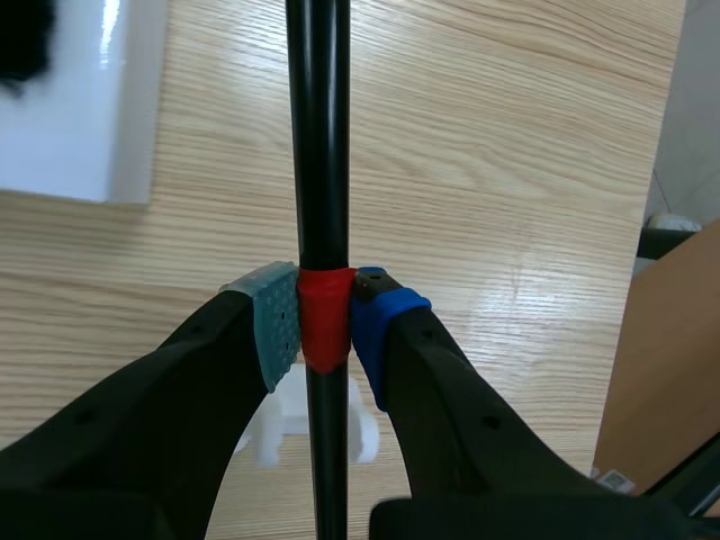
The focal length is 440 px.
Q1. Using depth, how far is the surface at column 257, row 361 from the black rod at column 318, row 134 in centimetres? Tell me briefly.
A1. About 5 centimeters.

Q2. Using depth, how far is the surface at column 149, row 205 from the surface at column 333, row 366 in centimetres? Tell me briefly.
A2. About 15 centimeters.

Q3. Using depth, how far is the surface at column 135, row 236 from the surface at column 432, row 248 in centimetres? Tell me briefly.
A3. About 16 centimeters.

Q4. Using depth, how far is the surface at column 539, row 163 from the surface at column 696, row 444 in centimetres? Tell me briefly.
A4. About 39 centimeters.

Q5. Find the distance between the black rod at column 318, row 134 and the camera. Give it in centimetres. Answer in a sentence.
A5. It's roughly 9 centimeters from the lens.

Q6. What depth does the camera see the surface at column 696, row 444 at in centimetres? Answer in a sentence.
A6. The depth is 46 centimeters.

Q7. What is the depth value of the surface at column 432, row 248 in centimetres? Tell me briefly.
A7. 27 centimeters.

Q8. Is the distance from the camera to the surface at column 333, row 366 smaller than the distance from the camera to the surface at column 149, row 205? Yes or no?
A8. Yes.

